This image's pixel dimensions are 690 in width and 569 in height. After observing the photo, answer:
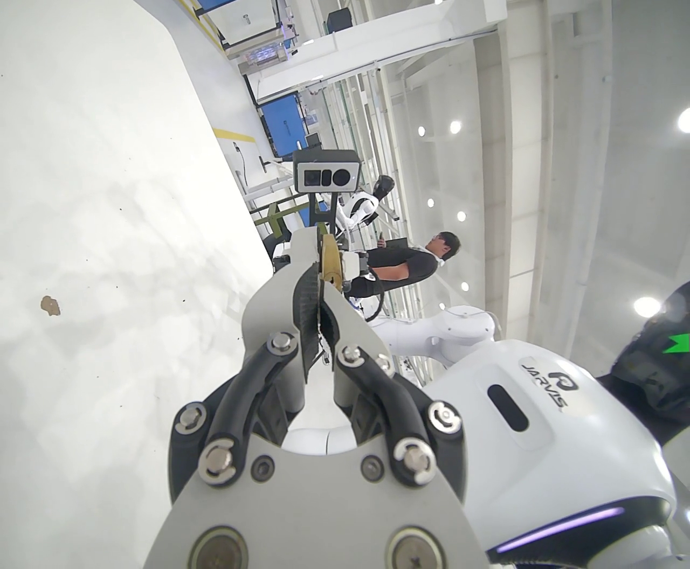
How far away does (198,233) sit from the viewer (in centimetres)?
38.9

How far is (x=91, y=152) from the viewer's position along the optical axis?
0.748 feet

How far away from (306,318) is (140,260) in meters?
0.234

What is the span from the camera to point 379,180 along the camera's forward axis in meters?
2.602

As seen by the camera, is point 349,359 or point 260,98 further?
point 260,98

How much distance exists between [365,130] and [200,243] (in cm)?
605.2

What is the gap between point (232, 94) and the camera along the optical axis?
3.738 m

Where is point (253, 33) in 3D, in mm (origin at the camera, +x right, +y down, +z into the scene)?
(-1159, -4026, 3829)

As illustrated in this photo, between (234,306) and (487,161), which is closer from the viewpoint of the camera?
(234,306)

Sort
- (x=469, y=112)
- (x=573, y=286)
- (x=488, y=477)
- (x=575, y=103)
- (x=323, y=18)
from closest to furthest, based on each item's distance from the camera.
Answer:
1. (x=488, y=477)
2. (x=575, y=103)
3. (x=573, y=286)
4. (x=469, y=112)
5. (x=323, y=18)

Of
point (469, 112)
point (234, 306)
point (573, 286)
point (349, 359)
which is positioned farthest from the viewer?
point (469, 112)

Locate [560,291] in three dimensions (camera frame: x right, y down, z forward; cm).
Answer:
(352.4, 5.7, 370.8)

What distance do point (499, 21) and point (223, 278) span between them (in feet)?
15.595

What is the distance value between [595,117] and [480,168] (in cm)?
160.9

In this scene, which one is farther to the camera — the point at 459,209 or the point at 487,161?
the point at 459,209

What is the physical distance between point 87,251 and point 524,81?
4.773 m

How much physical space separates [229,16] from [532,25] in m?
3.937

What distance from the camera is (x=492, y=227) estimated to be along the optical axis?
14.589 ft

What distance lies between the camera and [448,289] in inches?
230.63

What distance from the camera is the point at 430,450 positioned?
0.061m

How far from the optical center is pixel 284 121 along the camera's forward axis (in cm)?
487.8

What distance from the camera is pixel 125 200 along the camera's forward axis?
0.258 metres

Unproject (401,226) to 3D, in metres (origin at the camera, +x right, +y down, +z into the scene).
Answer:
(1.789, -1.481, 6.152)
